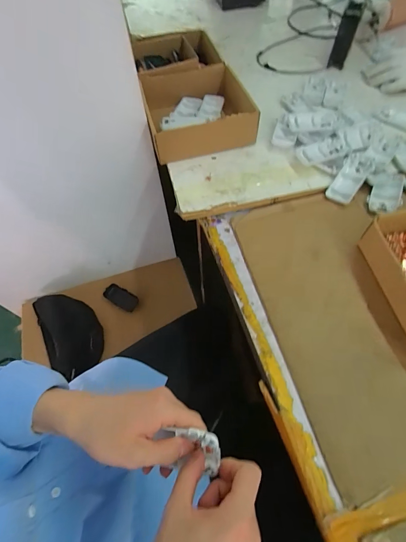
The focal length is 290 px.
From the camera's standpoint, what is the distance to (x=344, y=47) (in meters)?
0.693

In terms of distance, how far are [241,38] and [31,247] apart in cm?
80.1

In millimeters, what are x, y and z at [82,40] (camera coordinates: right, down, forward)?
(-171, -326, 415)

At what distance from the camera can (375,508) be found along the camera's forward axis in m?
0.315

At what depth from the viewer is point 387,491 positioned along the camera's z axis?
1.052 feet

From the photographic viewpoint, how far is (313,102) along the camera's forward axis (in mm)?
656

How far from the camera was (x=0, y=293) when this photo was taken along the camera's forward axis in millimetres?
834

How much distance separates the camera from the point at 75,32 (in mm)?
405

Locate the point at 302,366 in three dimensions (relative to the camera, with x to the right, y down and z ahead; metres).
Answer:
(0.138, 0.132, 0.407)

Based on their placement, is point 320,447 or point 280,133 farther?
point 280,133

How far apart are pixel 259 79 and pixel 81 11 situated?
0.488 meters

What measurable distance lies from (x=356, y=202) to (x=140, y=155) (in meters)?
0.434

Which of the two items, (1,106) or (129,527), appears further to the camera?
(1,106)

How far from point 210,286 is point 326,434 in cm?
49.0

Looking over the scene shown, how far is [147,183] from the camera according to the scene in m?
0.679

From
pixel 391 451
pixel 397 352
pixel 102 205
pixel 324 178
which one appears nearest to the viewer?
pixel 391 451

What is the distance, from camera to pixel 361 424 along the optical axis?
0.366 meters

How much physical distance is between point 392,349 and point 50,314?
815mm

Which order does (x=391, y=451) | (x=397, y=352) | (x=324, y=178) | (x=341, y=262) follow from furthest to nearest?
1. (x=324, y=178)
2. (x=341, y=262)
3. (x=397, y=352)
4. (x=391, y=451)

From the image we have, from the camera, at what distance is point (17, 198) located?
0.609 m

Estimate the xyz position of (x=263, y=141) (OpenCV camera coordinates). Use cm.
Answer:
(12.5, -26.7, 60.6)

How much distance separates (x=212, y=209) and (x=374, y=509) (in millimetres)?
453

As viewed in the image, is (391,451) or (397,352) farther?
(397,352)
